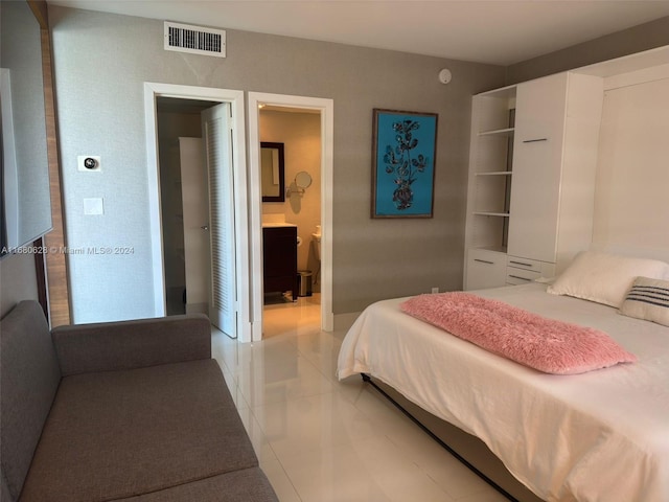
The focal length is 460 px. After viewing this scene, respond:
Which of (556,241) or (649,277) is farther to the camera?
(556,241)

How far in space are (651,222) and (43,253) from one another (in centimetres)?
424

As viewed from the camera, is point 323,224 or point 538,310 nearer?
point 538,310

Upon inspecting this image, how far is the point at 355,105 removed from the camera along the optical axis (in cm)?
418

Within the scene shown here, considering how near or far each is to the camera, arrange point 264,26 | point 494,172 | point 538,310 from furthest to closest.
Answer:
point 494,172
point 264,26
point 538,310

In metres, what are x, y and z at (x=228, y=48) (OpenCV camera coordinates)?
(-0.84, -1.61, 3.65)

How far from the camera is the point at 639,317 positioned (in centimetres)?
270

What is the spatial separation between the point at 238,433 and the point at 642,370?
1643mm

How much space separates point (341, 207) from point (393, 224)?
59cm

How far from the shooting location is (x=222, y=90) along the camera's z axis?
3.66 meters

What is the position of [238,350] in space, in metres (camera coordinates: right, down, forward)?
(-0.80, 0.84, 3.85)

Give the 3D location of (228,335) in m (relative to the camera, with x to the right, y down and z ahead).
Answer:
(-0.97, 0.77, 4.21)

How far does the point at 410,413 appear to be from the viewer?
275 cm

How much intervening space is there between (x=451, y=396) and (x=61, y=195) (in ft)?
9.62

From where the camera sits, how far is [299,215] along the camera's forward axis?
6016 millimetres

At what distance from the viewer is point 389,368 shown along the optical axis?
8.88 feet

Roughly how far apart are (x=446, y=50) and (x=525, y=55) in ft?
2.62

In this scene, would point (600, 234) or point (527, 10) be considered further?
point (600, 234)

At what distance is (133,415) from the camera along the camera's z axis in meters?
1.79

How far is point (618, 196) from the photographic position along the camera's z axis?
3703 mm

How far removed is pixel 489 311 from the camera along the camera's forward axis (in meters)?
2.56

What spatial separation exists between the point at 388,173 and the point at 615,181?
189 centimetres

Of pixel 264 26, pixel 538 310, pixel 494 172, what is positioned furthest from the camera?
pixel 494 172
